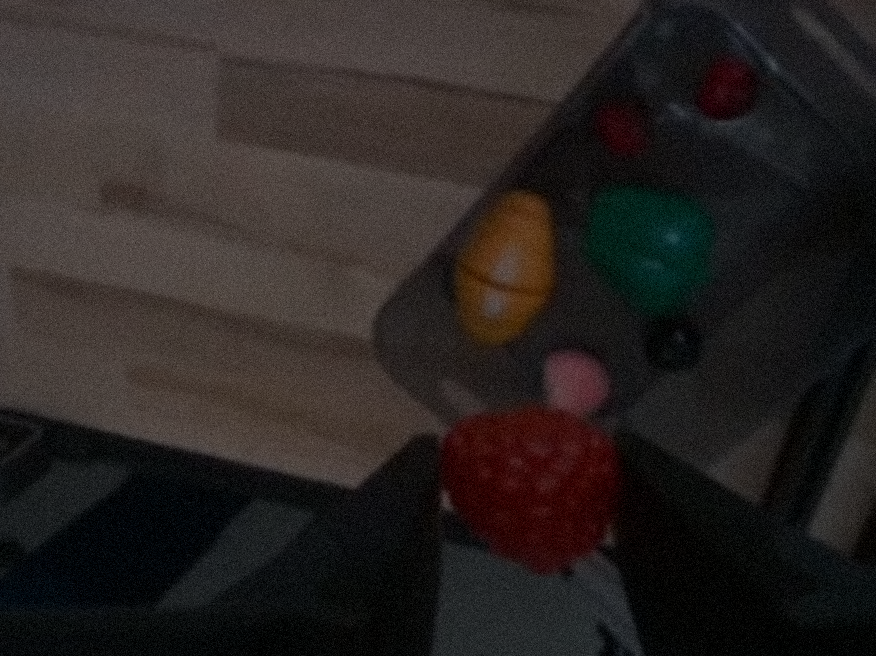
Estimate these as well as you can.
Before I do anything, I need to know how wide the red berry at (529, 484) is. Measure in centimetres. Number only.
2.7
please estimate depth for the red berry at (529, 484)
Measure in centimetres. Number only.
9.6
